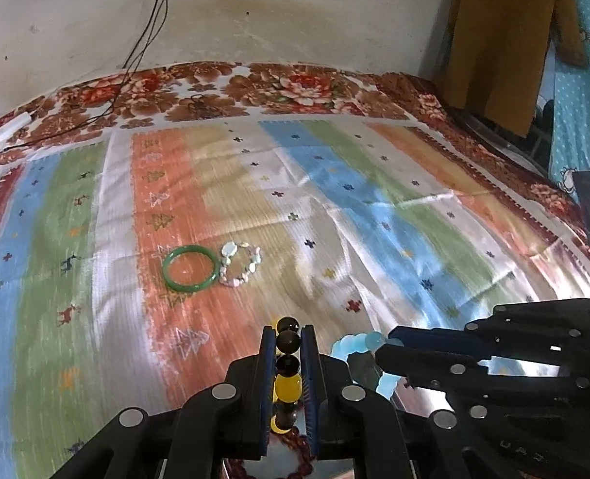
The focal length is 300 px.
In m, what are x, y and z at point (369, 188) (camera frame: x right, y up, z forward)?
(0.143, 0.100, 0.555)

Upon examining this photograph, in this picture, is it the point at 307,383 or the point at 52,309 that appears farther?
the point at 52,309

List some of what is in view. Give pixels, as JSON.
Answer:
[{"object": "pearly shell bracelet", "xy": [241, 264]}, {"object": "dark red bead bracelet", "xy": [278, 470]}, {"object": "green bangle", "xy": [189, 269]}]

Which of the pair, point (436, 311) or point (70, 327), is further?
point (436, 311)

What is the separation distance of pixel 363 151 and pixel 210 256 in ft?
1.593

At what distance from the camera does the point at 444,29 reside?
41.00 inches

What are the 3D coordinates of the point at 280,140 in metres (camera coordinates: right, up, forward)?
(-0.031, 0.229, 0.658)

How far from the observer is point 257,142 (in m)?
0.630

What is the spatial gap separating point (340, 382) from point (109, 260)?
36.1 cm

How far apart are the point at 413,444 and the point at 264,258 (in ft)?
1.098

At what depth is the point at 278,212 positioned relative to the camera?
452 millimetres

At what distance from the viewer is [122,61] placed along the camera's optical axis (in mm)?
740

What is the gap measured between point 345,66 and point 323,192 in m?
0.858

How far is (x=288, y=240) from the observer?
1.348ft

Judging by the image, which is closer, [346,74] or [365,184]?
[365,184]

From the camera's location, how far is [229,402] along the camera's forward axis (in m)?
0.069

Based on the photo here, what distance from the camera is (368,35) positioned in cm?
99.7

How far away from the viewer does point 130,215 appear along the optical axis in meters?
0.408
